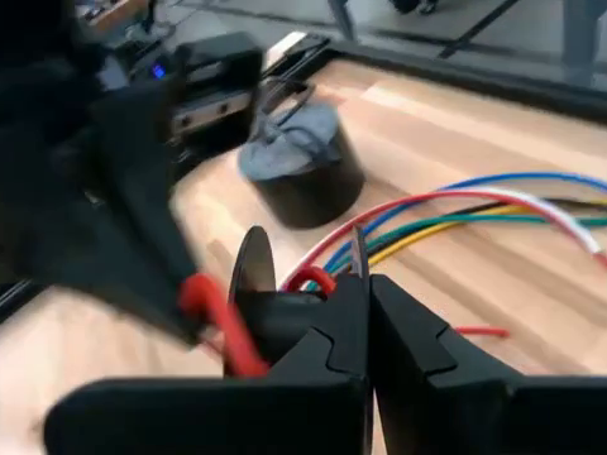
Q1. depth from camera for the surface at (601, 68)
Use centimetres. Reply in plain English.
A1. Relative to the camera, the surface at (601, 68) sits at a depth of 140.4 centimetres.

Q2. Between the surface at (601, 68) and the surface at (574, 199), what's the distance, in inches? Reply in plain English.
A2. The distance of the surface at (601, 68) from the surface at (574, 199) is about 59.9 inches.

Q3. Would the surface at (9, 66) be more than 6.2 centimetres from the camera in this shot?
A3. Yes

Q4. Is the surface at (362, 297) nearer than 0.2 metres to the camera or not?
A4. Yes

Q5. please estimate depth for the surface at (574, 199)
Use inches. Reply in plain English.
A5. In this image, the depth of the surface at (574, 199) is roughly 11.5 inches.

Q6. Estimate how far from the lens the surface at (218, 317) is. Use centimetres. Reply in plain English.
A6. Seen from the camera, the surface at (218, 317) lies at a depth of 11.4 centimetres.

